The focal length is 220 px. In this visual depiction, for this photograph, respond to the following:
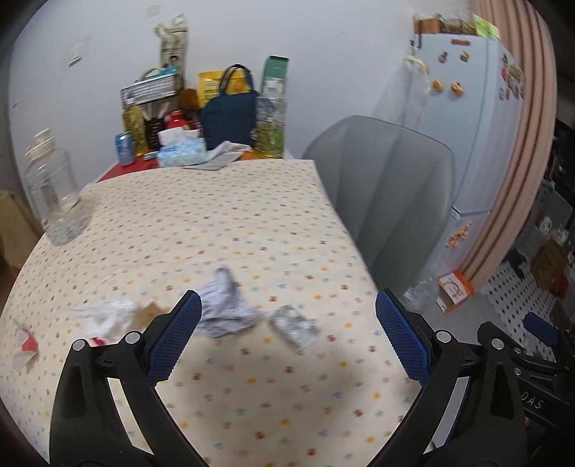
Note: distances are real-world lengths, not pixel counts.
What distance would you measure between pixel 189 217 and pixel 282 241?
0.569ft

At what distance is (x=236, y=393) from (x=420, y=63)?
131.8cm

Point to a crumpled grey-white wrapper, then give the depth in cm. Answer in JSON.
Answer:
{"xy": [226, 305], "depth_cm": 18.5}

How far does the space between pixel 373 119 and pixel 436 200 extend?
0.341 metres

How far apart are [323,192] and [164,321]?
0.456 metres

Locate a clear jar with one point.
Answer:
(54, 201)

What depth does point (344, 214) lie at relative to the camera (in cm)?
68.8

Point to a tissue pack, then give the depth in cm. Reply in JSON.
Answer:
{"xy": [183, 147], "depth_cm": 53.1}

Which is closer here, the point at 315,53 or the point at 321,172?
the point at 321,172

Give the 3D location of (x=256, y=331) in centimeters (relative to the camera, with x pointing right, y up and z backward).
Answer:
(-3.2, -10.6, -21.2)

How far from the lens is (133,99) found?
1.861 feet

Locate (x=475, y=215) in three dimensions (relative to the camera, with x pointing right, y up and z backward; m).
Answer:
(0.982, 0.075, -0.838)

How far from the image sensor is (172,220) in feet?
1.155

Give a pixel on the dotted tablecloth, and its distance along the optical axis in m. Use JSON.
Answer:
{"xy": [234, 223], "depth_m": 0.359}

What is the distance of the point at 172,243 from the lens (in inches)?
12.13

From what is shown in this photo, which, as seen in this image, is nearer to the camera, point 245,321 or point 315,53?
point 245,321

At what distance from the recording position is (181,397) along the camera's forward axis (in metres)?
0.142

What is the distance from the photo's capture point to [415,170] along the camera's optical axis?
0.498 metres

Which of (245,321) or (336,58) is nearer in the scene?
(245,321)

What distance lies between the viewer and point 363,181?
625 millimetres

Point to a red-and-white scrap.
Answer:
[25,347]

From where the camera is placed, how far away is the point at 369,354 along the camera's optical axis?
19.3cm
